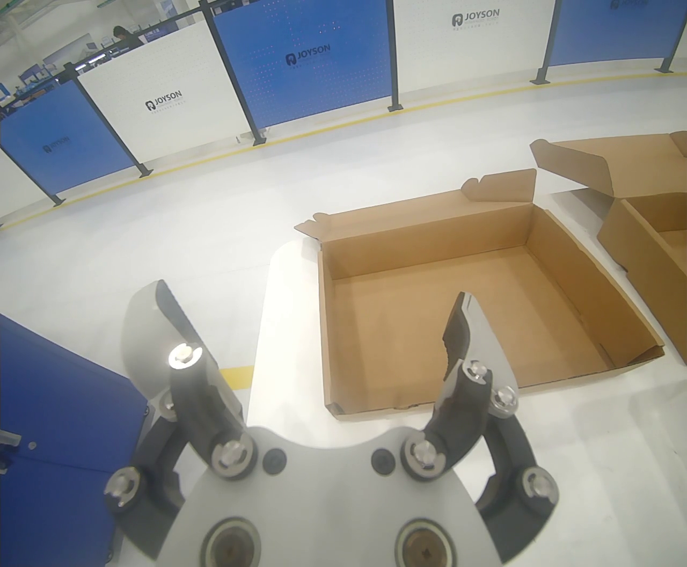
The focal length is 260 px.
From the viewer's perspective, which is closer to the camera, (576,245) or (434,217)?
(576,245)

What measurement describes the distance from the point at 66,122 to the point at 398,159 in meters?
3.69

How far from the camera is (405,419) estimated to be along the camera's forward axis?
27.6 cm

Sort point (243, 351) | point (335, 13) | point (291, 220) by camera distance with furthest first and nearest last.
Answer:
point (335, 13)
point (291, 220)
point (243, 351)

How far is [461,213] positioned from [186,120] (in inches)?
136.43

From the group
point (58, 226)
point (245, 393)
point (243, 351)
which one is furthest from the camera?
point (58, 226)

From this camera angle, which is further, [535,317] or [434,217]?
[434,217]

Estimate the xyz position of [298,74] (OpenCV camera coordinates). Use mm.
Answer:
(-332, -2066, 2448)

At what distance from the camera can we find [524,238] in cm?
37.7

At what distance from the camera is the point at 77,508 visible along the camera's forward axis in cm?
74.7

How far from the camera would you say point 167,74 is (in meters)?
2.39

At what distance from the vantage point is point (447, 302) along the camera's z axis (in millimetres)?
353

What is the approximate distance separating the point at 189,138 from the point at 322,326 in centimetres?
359.3

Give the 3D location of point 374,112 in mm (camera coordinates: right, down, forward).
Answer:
(471, -1872, 2748)

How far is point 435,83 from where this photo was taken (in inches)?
100.17

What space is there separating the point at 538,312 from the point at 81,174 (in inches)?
187.39

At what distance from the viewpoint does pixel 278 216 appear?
6.295 ft

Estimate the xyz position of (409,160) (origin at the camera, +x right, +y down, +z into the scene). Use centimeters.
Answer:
(62.2, -98.5, 202.2)

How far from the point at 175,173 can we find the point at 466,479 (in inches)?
143.12

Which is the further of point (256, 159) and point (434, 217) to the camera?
point (256, 159)

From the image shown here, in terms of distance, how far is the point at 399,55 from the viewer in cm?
232.7

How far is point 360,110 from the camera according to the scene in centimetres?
279.8

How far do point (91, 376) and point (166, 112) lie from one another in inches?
117.87
